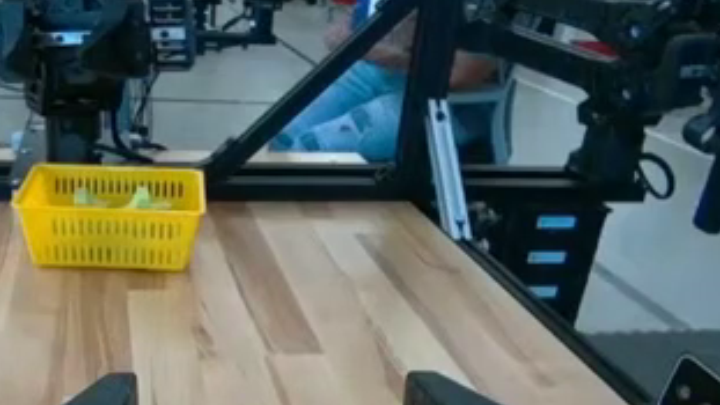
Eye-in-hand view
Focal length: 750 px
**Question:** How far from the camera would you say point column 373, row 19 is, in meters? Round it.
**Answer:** Point column 373, row 19 sits about 0.78 m away.

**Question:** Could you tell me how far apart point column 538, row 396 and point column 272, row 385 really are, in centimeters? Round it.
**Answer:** I get 17 cm.

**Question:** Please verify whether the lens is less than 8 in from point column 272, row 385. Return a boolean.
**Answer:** false

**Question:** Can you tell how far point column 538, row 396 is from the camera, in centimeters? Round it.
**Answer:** Approximately 51 cm.

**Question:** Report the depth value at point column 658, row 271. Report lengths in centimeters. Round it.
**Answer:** That's 320 cm.

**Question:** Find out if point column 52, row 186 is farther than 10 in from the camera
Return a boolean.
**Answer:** true

